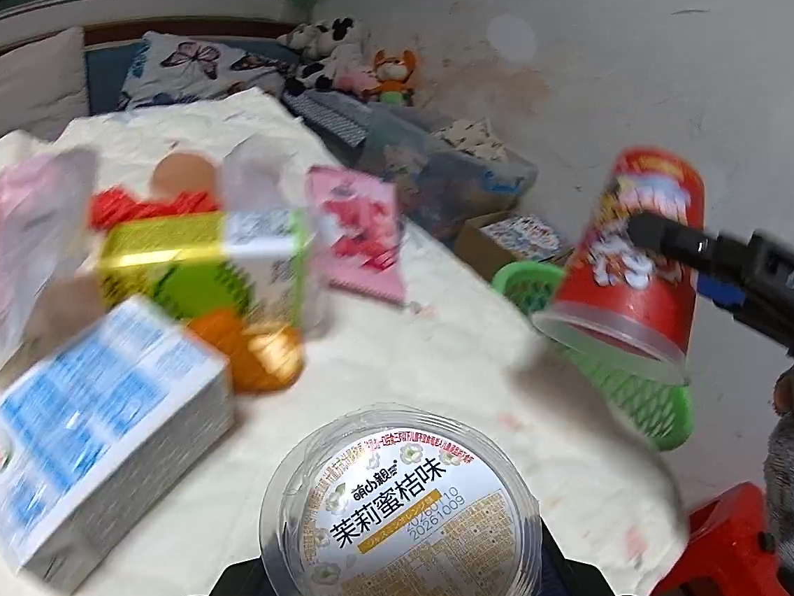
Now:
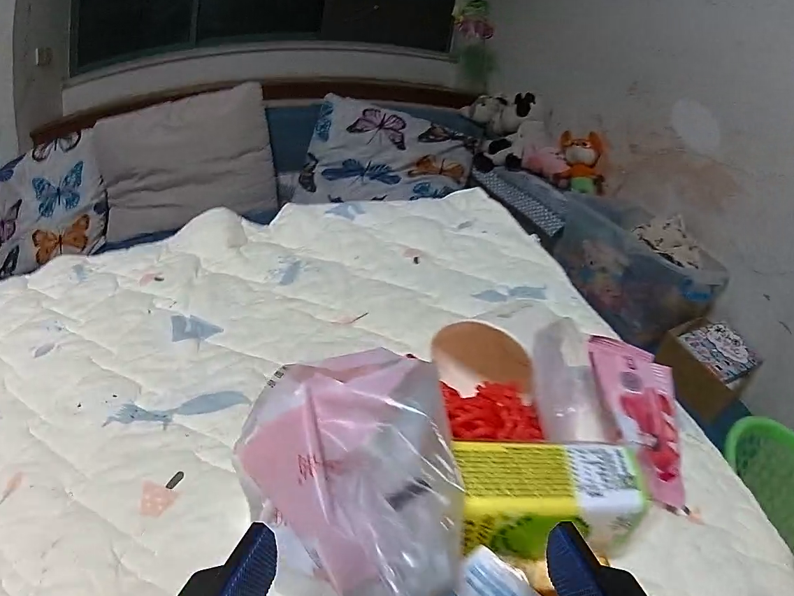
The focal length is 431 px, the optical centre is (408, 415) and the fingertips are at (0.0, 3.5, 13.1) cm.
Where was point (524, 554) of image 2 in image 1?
[186, 313]
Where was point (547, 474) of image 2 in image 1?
[200, 231]
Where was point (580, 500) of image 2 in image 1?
[226, 246]
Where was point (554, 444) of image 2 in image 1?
[219, 213]
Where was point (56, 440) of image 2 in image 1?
out of view
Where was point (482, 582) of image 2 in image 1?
[126, 319]
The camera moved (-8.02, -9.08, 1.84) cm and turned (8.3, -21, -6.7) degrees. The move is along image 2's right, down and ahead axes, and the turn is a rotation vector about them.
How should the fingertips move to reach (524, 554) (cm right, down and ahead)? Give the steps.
Same point in image 1: (186, 313)
Lens distortion: too large to triangulate
Depth ~ 19.2 cm
Right of the camera ~ 5.5 cm
Down from the camera ~ 6.6 cm
From the fingertips = (right, down, depth) - fingertips = (5.5, 6.6, 19.2) - (0.0, 3.5, 13.1) = (5.5, 3.1, 6.1) cm
Between the fingers? no
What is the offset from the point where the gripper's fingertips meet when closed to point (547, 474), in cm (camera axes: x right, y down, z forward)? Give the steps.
Same point in image 1: (200, 231)
Lens distortion: too large to triangulate
Depth ~ 18.3 cm
Right of the camera ~ 6.2 cm
Down from the camera ~ 2.6 cm
From the fingertips = (right, down, depth) - fingertips = (6.2, 2.6, 18.3) - (0.0, 3.5, 13.1) = (6.2, -0.9, 5.2) cm
Between the fingers? no
